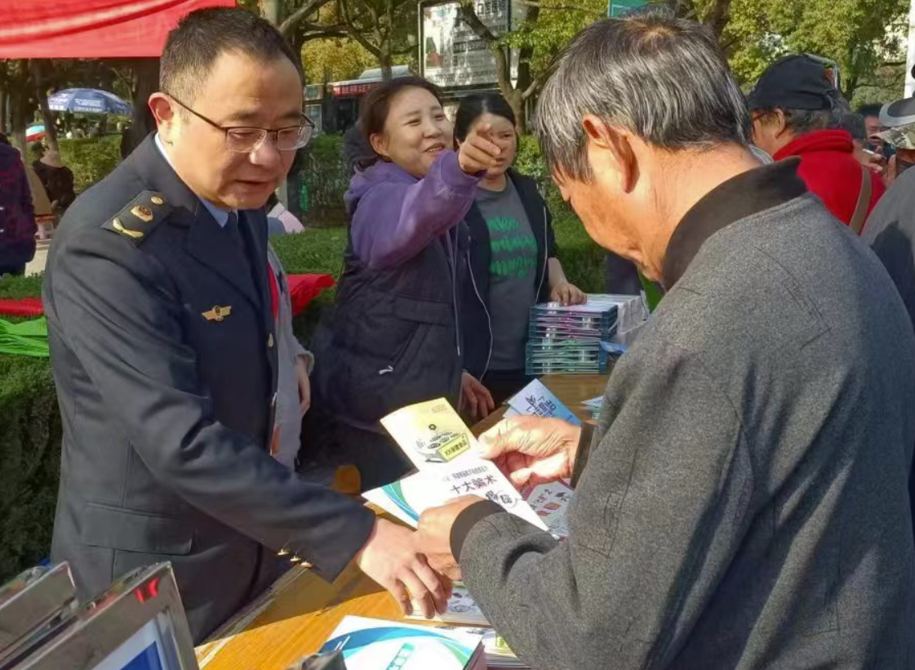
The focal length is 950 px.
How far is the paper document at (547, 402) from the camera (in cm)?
267.4
